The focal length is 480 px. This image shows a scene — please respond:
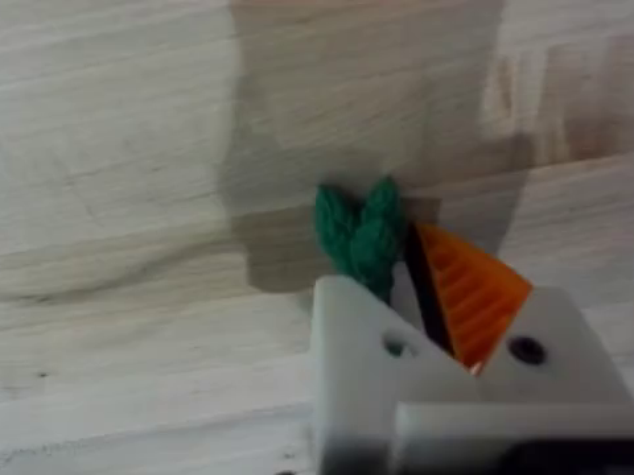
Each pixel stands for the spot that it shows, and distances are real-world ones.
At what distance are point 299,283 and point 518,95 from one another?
0.101 metres

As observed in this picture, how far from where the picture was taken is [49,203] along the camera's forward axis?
6.28 inches

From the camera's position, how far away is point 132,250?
173mm

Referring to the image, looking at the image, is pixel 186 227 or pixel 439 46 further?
pixel 186 227

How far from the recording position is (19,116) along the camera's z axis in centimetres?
14.4

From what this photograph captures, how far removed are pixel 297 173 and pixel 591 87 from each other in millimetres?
101

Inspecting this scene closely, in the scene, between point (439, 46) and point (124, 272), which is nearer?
point (439, 46)

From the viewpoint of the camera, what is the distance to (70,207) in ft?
0.530

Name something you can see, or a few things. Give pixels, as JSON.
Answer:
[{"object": "small dark-green toy vegetable", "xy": [361, 231]}]

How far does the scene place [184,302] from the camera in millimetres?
189

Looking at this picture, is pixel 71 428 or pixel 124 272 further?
pixel 71 428

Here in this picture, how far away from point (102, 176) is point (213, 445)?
149 millimetres

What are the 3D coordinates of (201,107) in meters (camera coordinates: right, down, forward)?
(-0.037, -0.041, 0.151)

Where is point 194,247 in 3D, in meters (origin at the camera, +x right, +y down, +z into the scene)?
(-0.046, 0.004, 0.177)

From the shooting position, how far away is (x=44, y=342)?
189mm

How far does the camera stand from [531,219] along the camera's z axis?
0.207m

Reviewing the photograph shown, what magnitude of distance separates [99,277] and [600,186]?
190mm

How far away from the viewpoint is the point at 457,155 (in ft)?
0.557
